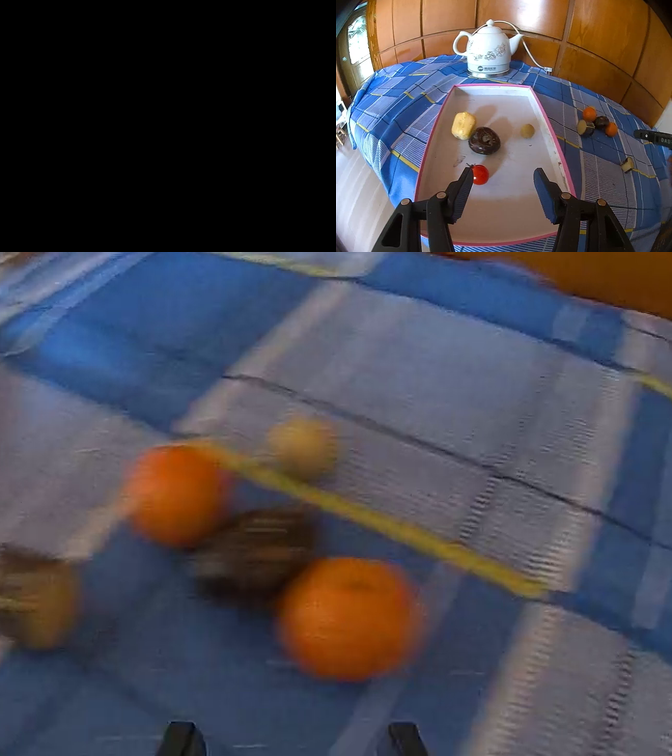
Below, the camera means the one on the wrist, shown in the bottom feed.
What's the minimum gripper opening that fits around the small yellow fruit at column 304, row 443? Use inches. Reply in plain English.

The width of the small yellow fruit at column 304, row 443 is 1.2 in.

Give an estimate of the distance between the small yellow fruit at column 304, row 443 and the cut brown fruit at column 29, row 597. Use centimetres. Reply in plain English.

The small yellow fruit at column 304, row 443 and the cut brown fruit at column 29, row 597 are 12.2 cm apart.

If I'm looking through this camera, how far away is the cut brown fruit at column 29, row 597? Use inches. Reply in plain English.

Along the camera's viewing axis, the cut brown fruit at column 29, row 597 is 7.9 in out.

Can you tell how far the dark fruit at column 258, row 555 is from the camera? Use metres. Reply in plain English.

From the viewpoint of this photo, the dark fruit at column 258, row 555 is 0.207 m away.

